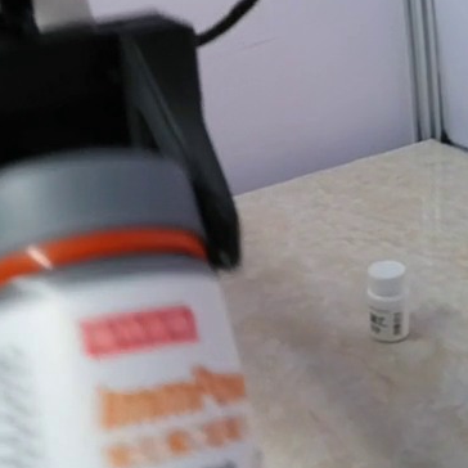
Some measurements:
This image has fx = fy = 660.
**Question:** What would you say the width of the white bottle at 386,274 is?
**Answer:** 3.0 centimeters

